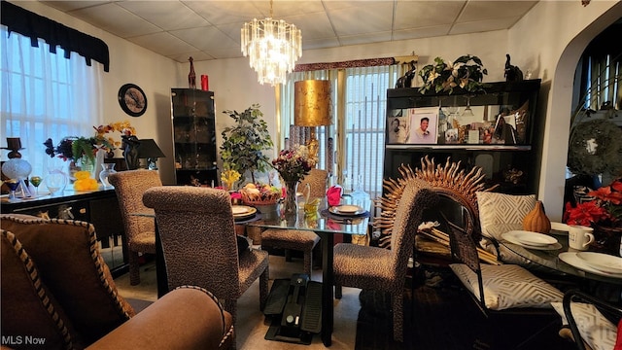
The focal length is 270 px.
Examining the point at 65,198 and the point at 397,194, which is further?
the point at 397,194

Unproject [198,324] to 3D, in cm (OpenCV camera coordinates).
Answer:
(-32, 43, 78)

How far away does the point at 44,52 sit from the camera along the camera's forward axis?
2.41 m

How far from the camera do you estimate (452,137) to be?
8.91 feet

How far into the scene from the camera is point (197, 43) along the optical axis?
10.7 feet

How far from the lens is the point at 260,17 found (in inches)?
104

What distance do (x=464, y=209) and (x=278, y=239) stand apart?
1.61m

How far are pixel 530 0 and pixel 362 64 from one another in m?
1.57

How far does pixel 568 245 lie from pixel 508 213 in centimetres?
57

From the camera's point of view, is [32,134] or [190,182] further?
[190,182]

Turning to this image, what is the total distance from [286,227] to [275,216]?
0.88ft

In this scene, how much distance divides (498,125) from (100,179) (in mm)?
3792

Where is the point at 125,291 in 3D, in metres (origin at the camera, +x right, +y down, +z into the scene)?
(-1.55, 0.97, 2.29)

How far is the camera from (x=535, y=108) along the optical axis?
2324mm

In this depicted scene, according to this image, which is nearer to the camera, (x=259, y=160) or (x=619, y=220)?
(x=619, y=220)

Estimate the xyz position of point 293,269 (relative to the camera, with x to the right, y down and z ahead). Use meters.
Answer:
(-0.17, 0.93, 2.70)

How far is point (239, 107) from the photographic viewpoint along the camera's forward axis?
12.7ft

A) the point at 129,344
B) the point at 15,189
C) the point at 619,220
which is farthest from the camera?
the point at 15,189

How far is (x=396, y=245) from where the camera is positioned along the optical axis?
1639mm

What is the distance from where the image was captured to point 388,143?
2871 mm

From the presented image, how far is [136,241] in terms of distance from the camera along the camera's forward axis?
2.24 metres

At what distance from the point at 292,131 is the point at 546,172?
2629 millimetres

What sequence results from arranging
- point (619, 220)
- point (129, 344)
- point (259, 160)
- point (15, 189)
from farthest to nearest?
1. point (259, 160)
2. point (15, 189)
3. point (619, 220)
4. point (129, 344)
